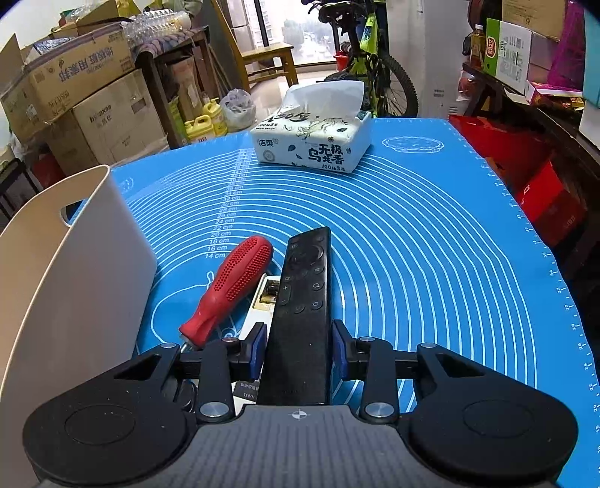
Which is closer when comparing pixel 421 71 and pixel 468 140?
pixel 468 140

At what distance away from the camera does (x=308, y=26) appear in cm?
205.2

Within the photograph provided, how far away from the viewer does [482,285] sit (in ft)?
0.643

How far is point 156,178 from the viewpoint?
0.392 m

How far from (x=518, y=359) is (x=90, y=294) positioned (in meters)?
0.307

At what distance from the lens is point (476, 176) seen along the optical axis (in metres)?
0.284

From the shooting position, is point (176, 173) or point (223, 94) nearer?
point (176, 173)

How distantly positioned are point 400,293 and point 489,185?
201mm

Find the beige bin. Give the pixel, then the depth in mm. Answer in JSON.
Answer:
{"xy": [75, 278], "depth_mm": 135}

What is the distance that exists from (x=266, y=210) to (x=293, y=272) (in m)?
0.134

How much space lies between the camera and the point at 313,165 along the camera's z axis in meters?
0.320

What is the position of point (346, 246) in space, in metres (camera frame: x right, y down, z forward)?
(0.041, -0.015, 0.244)

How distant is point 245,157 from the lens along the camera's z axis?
0.377m

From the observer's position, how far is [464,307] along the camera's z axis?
0.188 meters

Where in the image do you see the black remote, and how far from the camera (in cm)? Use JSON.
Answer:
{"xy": [304, 300], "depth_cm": 15.5}

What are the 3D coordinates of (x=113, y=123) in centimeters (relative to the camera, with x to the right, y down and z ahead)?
(-64.5, -48.8, 72.6)

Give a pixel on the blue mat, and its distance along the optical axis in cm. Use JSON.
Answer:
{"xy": [431, 240], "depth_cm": 23.4}

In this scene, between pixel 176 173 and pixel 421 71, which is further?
pixel 421 71

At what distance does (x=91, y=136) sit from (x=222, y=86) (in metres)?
1.266

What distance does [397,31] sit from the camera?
1061mm

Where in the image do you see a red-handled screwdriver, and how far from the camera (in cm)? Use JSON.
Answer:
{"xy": [229, 289], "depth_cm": 20.2}
